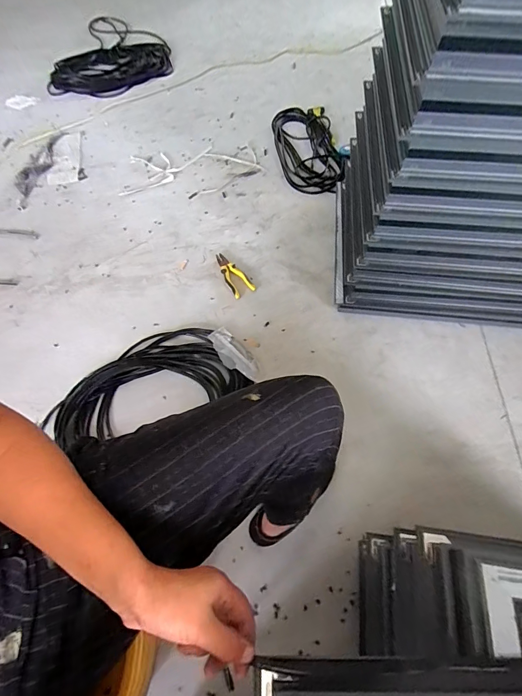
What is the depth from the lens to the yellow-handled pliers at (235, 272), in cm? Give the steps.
Opposite edges: (216, 255), (240, 295)
True span across the view ≈ 15.6 cm
Apparent span = √((240 - 216)² + (295 - 255)²) = 47 px
Focal length ≈ 360 px
Distance = focal length · true span / apparent span = 360 · 15.6 / 47 = 119.5 cm
